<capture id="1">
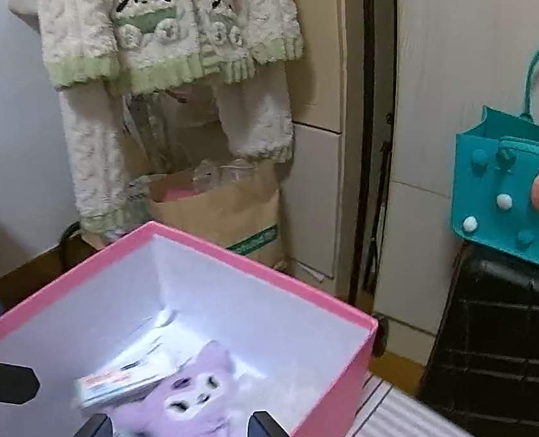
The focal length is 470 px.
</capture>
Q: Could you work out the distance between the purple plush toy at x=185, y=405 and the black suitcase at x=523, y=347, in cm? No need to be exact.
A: approx. 70cm
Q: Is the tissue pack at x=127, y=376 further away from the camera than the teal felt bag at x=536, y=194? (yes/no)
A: no
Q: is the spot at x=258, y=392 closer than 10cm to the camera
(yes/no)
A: no
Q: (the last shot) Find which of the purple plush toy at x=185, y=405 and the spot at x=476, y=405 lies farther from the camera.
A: the spot at x=476, y=405
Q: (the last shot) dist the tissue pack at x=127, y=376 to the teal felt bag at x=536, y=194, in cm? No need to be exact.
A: approx. 65cm
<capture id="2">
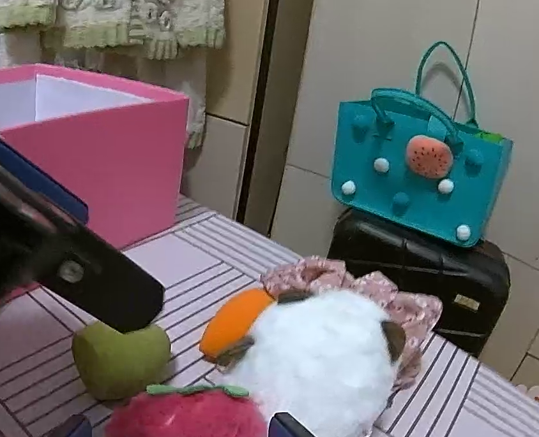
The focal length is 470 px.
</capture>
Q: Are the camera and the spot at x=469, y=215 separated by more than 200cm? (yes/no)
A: no
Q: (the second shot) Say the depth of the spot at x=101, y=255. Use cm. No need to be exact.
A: approx. 11cm
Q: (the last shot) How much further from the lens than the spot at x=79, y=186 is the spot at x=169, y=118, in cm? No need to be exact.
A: approx. 5cm
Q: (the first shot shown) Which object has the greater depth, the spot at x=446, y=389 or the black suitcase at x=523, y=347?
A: the spot at x=446, y=389
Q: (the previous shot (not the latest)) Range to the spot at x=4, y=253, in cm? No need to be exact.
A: approx. 140cm
